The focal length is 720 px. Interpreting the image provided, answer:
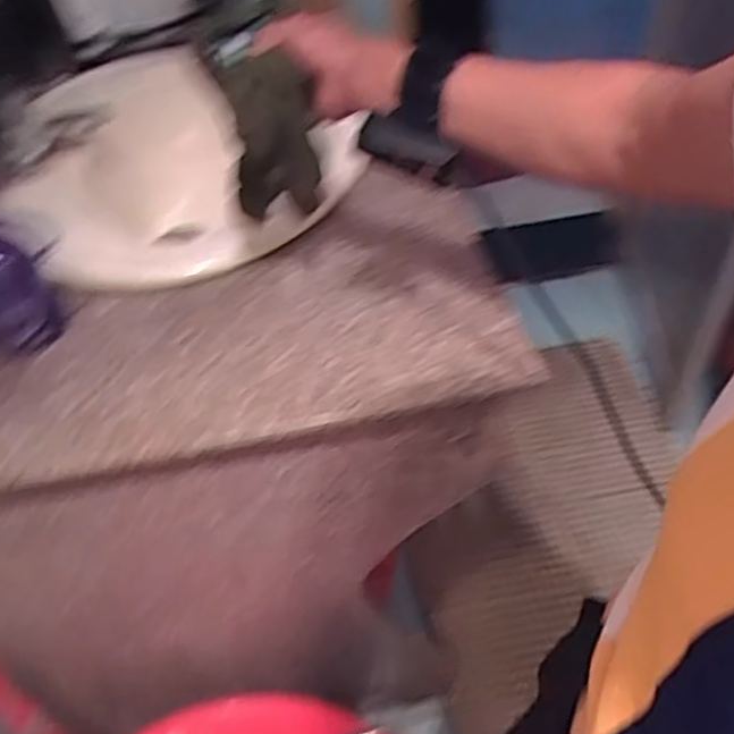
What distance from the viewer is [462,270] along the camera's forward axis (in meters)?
0.73

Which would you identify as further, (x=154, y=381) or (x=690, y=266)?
(x=690, y=266)

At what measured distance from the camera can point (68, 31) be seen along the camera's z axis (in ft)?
3.76

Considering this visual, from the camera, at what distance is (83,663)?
2.788ft

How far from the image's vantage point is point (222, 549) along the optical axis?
29.74 inches

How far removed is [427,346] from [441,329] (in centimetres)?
2.5

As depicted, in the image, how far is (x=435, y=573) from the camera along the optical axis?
55.08 inches

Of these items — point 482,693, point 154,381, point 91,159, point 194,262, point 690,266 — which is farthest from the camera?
point 690,266

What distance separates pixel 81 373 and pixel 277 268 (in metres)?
0.22

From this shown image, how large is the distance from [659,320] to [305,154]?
1.23 metres

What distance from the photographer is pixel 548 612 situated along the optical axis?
1.29 metres

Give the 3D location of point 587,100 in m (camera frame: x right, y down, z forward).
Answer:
(0.141, -0.170, 0.463)

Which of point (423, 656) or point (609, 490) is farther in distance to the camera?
point (609, 490)

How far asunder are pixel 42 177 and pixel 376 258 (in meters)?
0.42

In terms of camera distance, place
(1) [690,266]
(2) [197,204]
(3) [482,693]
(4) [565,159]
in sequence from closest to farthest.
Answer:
(4) [565,159]
(2) [197,204]
(3) [482,693]
(1) [690,266]

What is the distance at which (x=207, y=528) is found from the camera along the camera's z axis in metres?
0.72

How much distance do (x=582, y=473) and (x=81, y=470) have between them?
1123 mm

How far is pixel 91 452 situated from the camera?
59.1 cm

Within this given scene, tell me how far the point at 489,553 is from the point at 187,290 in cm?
90.7

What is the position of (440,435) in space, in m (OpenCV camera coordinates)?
(0.070, 0.065, 0.688)

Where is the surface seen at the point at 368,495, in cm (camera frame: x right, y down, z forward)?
(0.1, 13.1, 73.6)

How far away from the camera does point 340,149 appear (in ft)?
2.04

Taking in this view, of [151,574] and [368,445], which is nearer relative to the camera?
[368,445]
